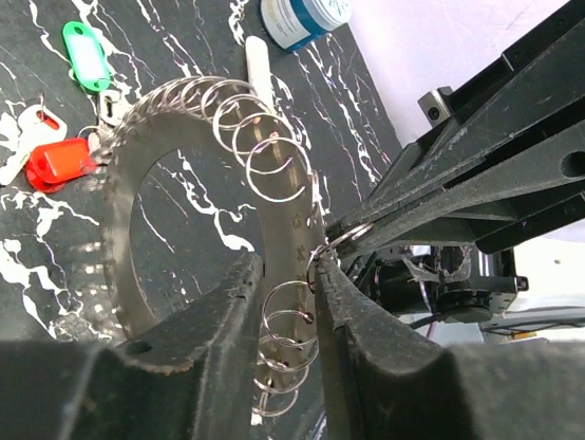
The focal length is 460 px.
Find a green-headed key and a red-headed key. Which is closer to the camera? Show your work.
Green-headed key: at (87, 54), depth ~ 29.2 cm
Red-headed key: at (59, 163), depth ~ 25.7 cm
Comparison: 25.7 < 29.2
Closer: red-headed key
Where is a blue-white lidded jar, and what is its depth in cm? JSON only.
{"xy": [308, 5], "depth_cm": 43.3}
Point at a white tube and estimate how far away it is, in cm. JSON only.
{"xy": [261, 57], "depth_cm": 42.9}
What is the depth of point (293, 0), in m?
0.438
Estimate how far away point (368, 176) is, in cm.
56.7
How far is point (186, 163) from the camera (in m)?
0.343
